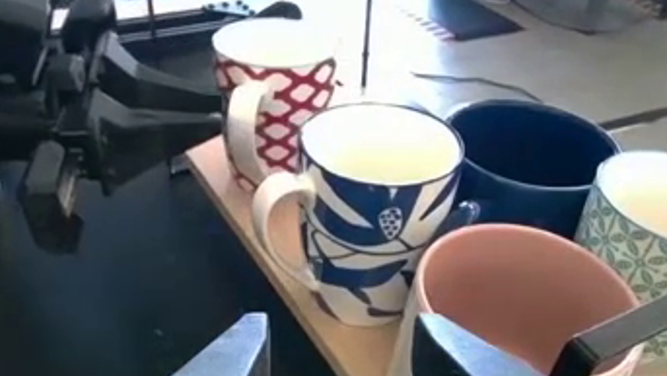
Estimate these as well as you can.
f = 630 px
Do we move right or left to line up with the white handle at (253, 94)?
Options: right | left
left
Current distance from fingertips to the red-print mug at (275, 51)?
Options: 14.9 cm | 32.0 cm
32.0 cm
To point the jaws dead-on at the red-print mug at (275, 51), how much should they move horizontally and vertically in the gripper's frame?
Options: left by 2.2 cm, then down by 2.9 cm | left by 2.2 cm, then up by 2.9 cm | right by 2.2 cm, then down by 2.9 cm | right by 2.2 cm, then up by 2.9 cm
left by 2.2 cm, then up by 2.9 cm
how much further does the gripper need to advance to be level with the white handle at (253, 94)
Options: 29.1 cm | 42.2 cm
29.1 cm
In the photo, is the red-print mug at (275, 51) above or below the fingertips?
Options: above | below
above
